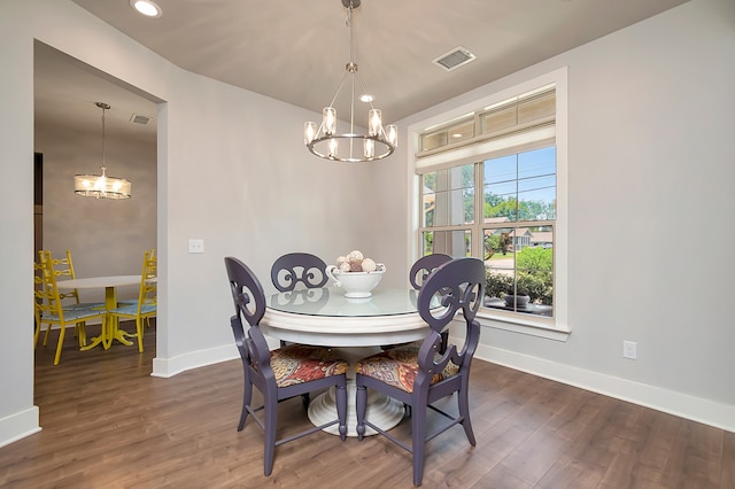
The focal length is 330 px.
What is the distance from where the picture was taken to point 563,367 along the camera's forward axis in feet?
8.70

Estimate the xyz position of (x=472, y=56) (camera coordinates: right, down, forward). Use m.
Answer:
(0.86, -1.53, 2.71)

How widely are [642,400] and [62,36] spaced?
4.44m

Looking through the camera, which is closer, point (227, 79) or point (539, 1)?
point (539, 1)

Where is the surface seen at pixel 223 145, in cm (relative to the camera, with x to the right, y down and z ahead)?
(-139, -96, 320)

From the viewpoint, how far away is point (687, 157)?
2.12 metres

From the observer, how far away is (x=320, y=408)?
205cm

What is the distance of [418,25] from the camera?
2309 millimetres

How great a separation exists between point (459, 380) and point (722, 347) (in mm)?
1695

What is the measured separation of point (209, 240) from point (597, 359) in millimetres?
3385

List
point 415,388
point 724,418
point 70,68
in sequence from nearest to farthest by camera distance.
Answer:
point 415,388, point 724,418, point 70,68

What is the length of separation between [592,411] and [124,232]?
19.8ft

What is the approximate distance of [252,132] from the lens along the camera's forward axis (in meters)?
3.39

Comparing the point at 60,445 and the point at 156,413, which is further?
the point at 156,413

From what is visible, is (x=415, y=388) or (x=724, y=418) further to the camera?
(x=724, y=418)

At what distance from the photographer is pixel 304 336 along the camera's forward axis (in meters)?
1.68

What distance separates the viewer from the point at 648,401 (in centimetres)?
223

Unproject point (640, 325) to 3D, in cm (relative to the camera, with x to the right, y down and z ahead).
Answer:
(189, 56, 230)

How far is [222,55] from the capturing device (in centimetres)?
270

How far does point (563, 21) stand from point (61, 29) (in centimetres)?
324

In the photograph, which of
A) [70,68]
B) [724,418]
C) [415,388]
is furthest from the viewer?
[70,68]

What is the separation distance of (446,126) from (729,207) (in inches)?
94.8

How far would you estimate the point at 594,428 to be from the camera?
195 centimetres
